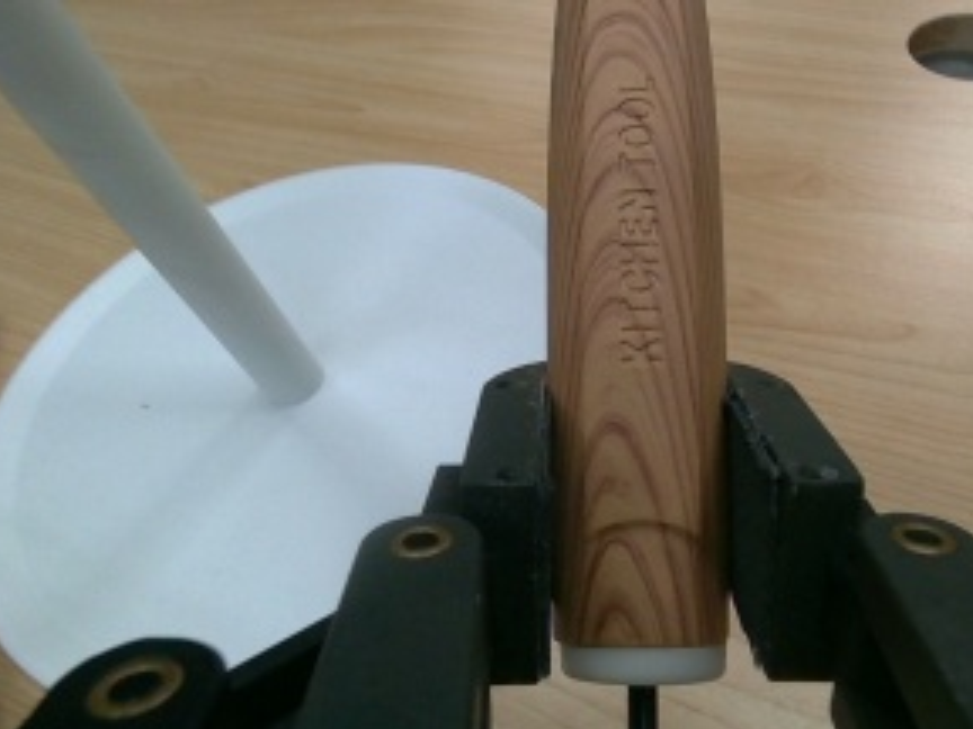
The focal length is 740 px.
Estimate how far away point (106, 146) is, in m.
0.152
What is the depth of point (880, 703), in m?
0.070
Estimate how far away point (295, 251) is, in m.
0.268
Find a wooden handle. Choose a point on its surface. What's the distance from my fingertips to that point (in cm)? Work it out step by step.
Where the fingertips would meet: at (647, 447), depth ≈ 11.2 cm
Wooden handle: at (636, 288), depth ≈ 9.3 cm
Forward = object depth − fingertip depth = 9.3 − 11.2 = -1.9 cm
Right of the fingertips ≈ -0.3 cm
Down from the fingertips ≈ -2.1 cm
Total distance = √(forward² + right² + down²) = √((-1.9)² + (-0.3)² + (-2.1)²) = 2.8 cm
